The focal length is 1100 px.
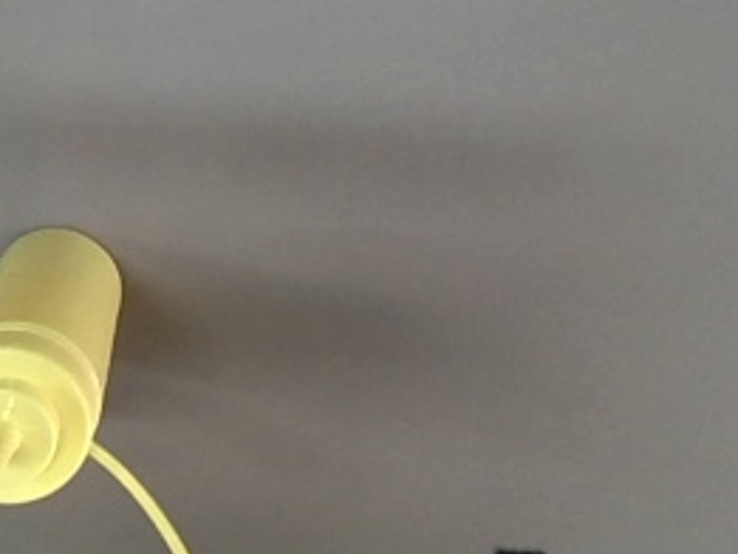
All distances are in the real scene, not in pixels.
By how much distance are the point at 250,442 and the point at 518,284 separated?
0.528ft

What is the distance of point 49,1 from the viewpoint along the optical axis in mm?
500

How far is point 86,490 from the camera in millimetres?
578

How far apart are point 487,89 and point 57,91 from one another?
209 mm

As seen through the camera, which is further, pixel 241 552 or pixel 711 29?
pixel 241 552

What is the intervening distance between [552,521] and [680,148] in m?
0.21

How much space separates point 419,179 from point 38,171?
18.9cm

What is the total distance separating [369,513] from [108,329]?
196 millimetres

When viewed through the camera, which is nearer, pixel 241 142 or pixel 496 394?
pixel 241 142

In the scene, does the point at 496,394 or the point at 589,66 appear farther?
the point at 496,394

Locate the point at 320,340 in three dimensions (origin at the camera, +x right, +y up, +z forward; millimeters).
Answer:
(-26, -32, 566)

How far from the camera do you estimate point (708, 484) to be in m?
0.62

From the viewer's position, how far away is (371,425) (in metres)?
0.58

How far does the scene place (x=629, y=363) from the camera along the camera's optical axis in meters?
0.59

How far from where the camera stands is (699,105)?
1.814ft

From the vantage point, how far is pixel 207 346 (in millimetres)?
560

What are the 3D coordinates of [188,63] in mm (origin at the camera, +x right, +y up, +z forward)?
(-88, 103, 517)

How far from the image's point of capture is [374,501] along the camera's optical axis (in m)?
0.60

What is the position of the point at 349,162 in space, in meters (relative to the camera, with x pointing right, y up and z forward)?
(-0.011, 0.057, 0.540)

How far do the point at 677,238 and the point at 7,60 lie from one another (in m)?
0.34

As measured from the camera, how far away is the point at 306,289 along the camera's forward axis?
0.56 meters
